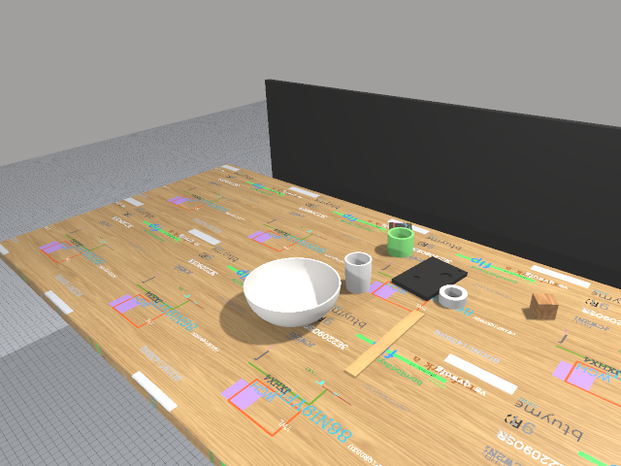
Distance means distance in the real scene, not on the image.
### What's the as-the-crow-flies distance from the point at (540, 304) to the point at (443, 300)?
6.3 in

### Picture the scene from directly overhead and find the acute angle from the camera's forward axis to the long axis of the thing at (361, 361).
44 degrees

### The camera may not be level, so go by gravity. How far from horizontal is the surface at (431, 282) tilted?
0 degrees

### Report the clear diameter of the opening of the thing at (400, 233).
1.8 in

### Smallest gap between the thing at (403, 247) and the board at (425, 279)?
1.7 in

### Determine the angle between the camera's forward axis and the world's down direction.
62 degrees

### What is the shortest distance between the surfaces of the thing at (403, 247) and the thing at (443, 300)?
5.8 in

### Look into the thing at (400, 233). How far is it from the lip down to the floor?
1.6 in

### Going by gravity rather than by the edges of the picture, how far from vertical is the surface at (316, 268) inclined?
14 degrees

